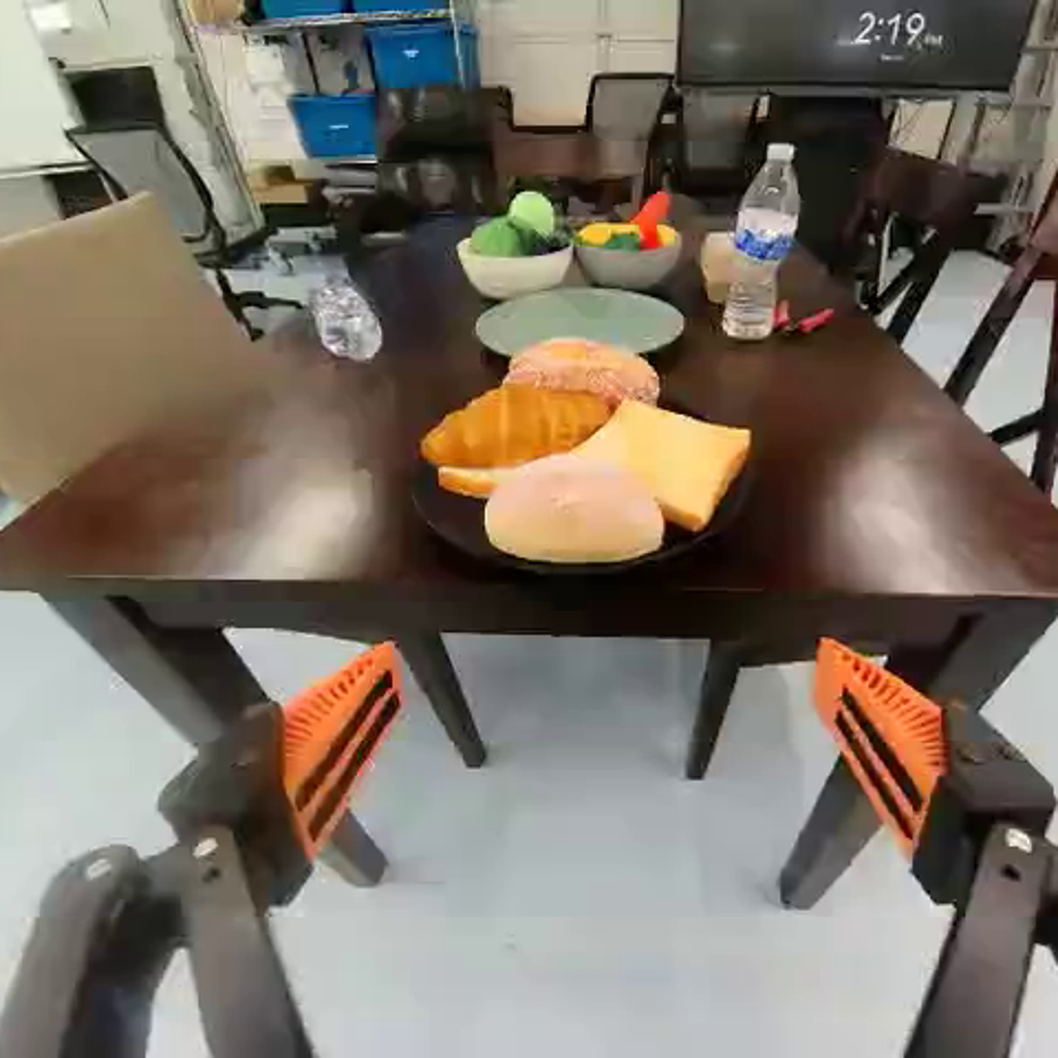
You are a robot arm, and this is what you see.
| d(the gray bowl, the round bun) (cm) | 57 |
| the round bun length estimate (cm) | 11 |
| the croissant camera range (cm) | 38 |
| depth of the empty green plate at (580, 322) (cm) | 66 |
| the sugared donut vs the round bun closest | round bun |
